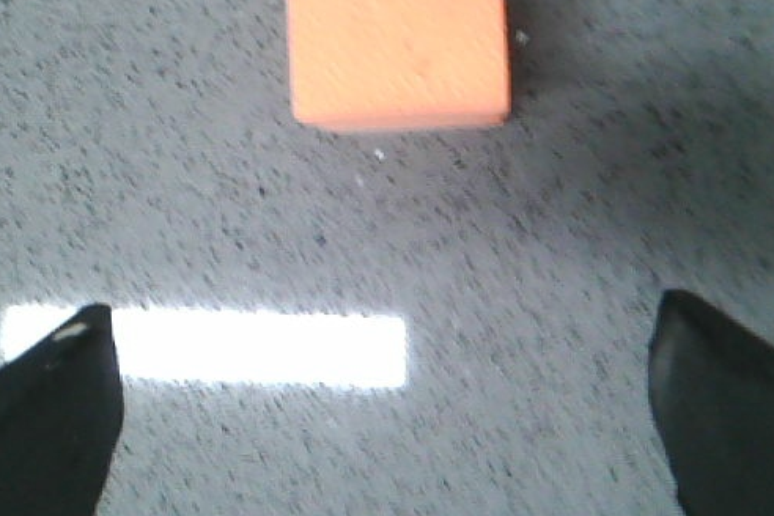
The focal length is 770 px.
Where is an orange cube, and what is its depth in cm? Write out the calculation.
Location: (397, 41)
Endpoints: (288, 17), (502, 5)
Size in pixels = sqrt((502 - 288)**2 + (17 - 5)**2) = 214 px
True size ~ 5.9 cm
Distance from the camera = focal length * true size / size in pixels = 770 * 5.9 / 214 = 21.2 cm
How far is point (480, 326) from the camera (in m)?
0.267
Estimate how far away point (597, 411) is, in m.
0.261
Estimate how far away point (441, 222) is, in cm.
27.0
